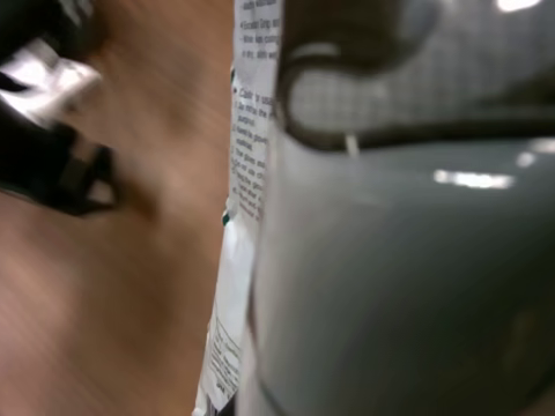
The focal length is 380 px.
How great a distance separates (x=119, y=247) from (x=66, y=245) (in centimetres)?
5.6

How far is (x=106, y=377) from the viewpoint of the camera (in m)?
0.37

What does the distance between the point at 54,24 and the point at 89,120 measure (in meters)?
0.24

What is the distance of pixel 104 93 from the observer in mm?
498

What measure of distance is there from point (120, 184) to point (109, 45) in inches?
8.48

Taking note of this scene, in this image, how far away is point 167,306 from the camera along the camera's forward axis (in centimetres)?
40.2

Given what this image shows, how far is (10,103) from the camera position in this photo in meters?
0.30

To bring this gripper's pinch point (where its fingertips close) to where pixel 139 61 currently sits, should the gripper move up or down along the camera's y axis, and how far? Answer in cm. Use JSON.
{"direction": "up", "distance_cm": 23.4}

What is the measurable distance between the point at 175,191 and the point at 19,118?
0.19 metres

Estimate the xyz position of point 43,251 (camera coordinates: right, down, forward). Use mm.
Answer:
(-250, 46, 415)

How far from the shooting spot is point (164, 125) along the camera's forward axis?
1.593 ft

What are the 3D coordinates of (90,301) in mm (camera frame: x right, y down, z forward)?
(-193, 97, 400)

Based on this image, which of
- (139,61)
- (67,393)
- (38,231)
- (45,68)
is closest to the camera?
(45,68)

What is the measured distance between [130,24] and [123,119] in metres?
0.16

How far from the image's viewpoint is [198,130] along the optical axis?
0.49m

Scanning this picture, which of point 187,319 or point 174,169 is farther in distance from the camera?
point 174,169

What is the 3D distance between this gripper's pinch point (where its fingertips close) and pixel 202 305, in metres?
0.33

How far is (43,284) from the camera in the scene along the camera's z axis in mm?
403

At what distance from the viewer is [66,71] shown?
1.099 feet

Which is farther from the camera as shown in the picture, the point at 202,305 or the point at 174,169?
the point at 174,169

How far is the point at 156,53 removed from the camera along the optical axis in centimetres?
52.9

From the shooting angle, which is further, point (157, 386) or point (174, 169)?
point (174, 169)

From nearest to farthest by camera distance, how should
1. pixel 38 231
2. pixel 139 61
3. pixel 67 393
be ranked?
pixel 67 393 → pixel 38 231 → pixel 139 61

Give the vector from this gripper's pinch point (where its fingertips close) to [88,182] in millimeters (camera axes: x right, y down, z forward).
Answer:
(-168, -57, 238)

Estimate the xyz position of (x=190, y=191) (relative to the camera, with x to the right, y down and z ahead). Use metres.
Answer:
(-0.103, -0.020, 0.453)

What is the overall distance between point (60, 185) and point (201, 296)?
0.18 meters
